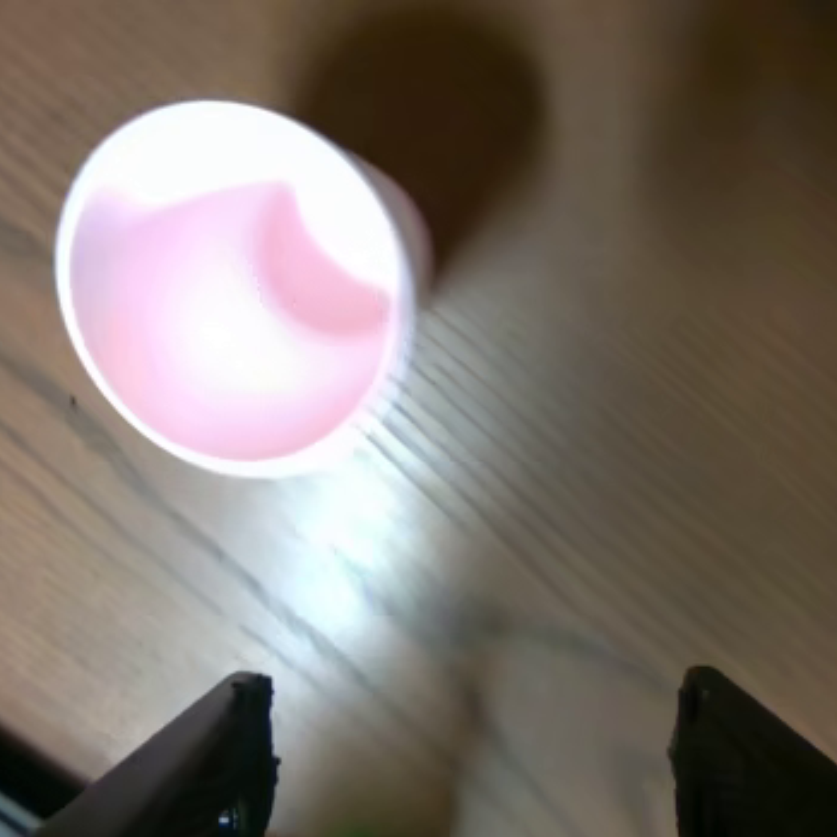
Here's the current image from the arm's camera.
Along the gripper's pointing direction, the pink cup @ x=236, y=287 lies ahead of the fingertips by 16.4 cm.
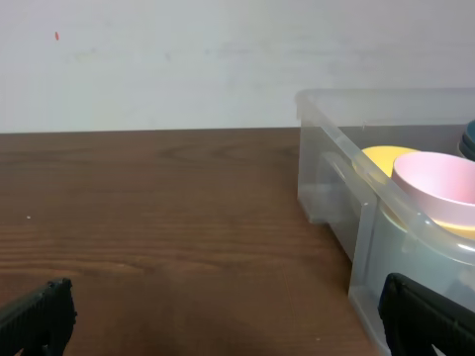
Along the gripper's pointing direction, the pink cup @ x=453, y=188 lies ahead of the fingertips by 14.2 cm.
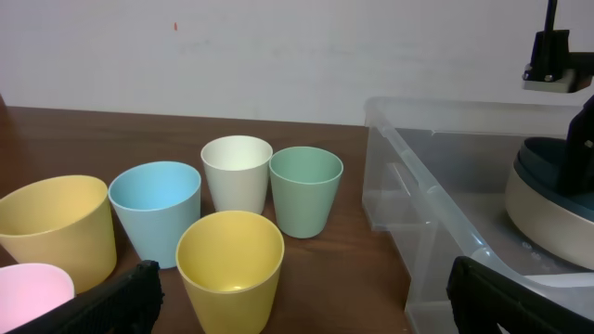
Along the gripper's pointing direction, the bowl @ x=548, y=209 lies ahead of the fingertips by 18.2 cm.
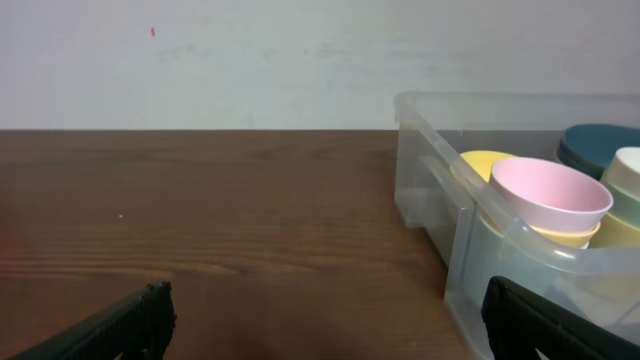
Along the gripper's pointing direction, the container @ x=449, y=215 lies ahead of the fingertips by 17.0 cm.
